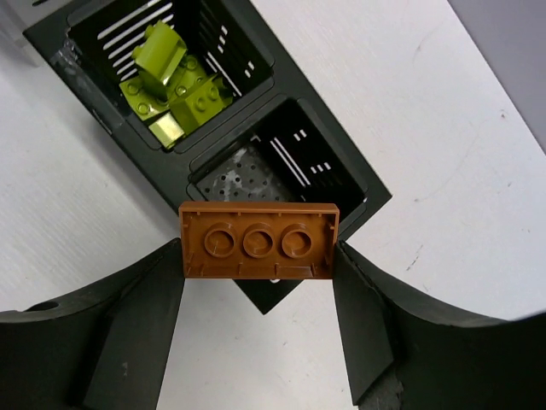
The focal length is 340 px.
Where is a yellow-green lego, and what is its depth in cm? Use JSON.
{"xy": [158, 59], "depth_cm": 20.8}
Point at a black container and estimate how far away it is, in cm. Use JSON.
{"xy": [275, 145], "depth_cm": 27.1}
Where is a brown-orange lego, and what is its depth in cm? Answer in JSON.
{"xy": [232, 239], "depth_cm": 13.9}
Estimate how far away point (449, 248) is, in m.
0.37
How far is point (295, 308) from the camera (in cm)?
32.8
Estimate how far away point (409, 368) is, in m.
0.07
